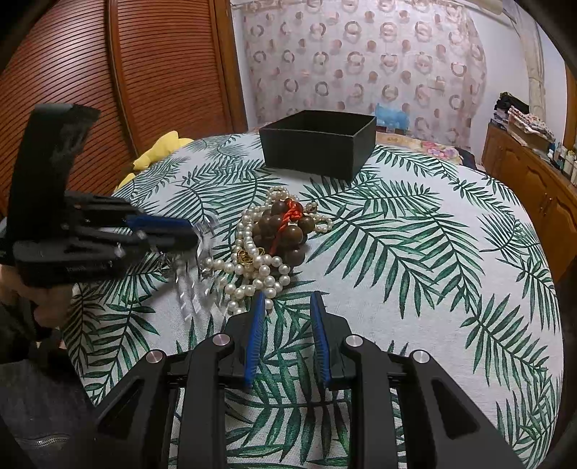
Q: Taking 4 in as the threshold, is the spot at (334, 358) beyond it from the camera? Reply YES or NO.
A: NO
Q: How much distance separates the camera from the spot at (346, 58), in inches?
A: 56.1 in from the camera.
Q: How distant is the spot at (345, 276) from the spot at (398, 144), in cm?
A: I'd say 125.7 cm.
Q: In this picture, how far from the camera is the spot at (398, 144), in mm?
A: It's 1085 mm away.
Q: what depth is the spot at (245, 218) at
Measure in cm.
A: Close to 19.5 cm.
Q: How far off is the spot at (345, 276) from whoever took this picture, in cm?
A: It's roughly 15.6 cm from the lens.
